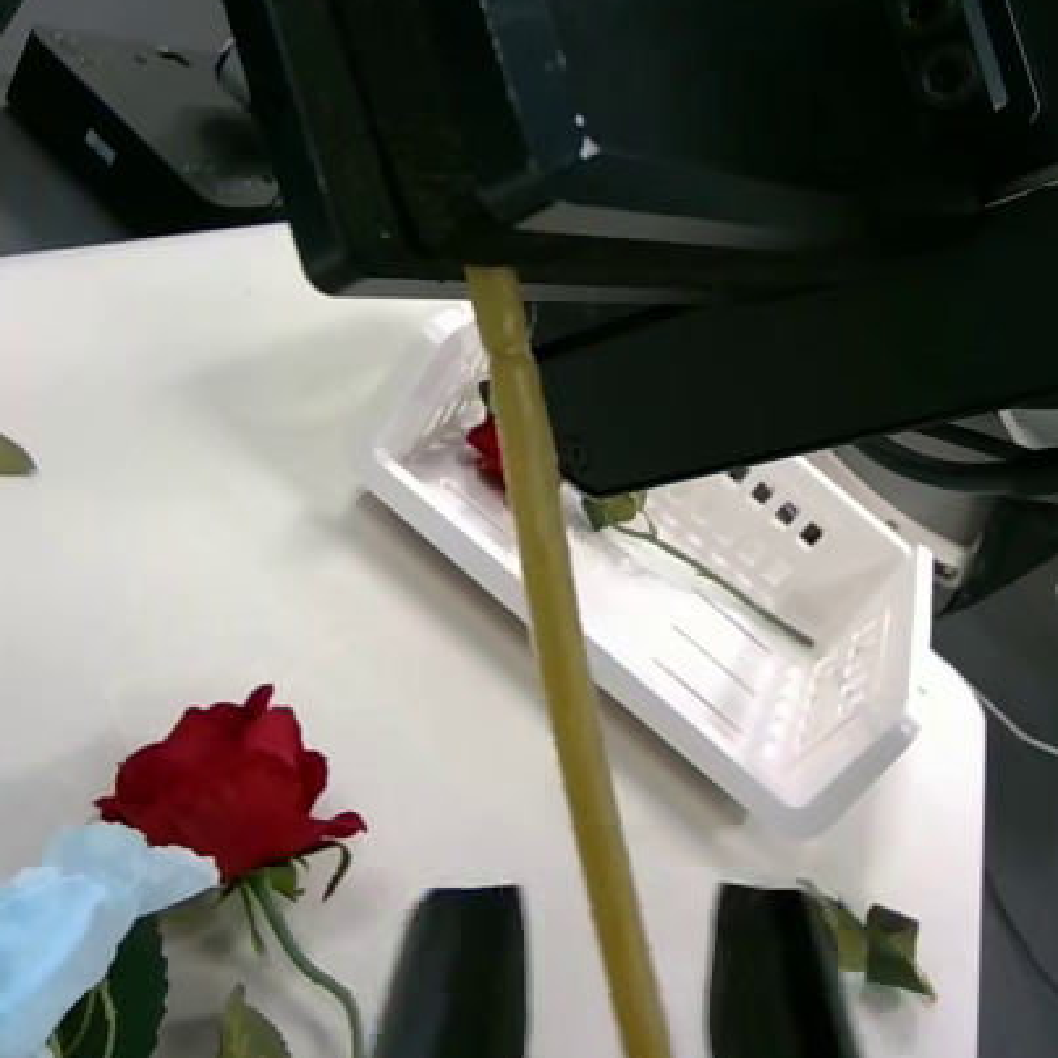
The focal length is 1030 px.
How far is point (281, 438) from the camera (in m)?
0.63
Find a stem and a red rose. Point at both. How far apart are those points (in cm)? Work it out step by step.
Stem: pixel (263, 891), depth ≈ 38.6 cm
Red rose: pixel (250, 786), depth ≈ 36.7 cm
Difference in the image plane ≈ 4.7 cm
Depth difference = 38.6 − 36.7 = 1.9 cm
Straight-line distance = √(difference in the image plane² + depth difference²) = √(4.7² + 1.9²) = 5.1 cm
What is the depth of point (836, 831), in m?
0.66
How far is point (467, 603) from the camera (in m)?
0.61
